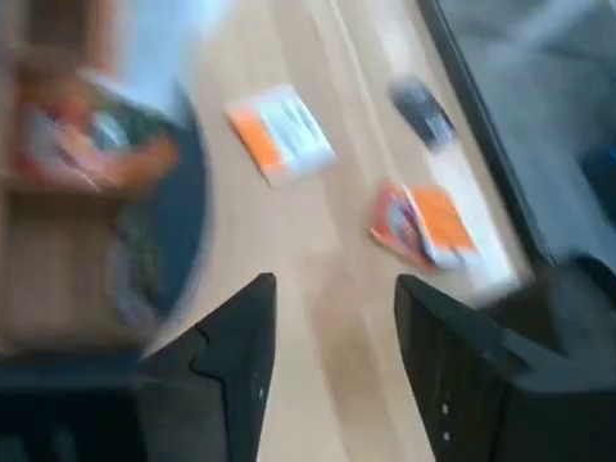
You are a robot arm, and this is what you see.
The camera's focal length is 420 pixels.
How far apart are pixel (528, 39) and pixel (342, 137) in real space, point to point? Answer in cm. 305.3
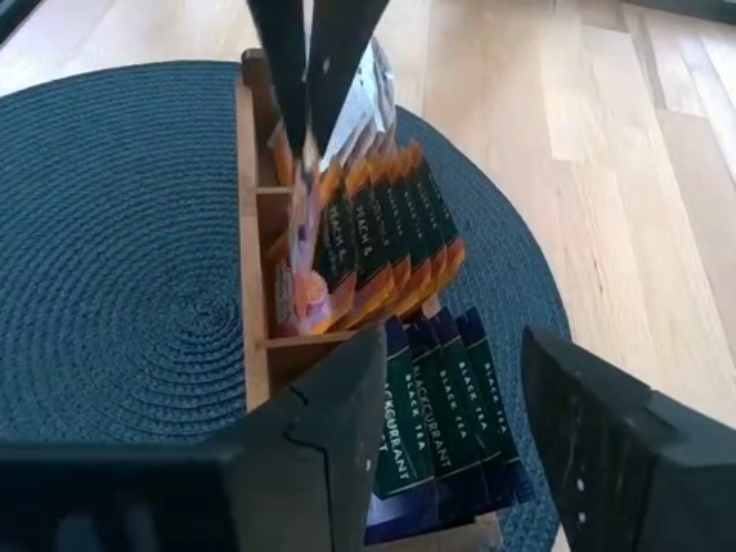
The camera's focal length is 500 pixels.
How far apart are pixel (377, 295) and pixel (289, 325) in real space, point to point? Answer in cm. 3.8
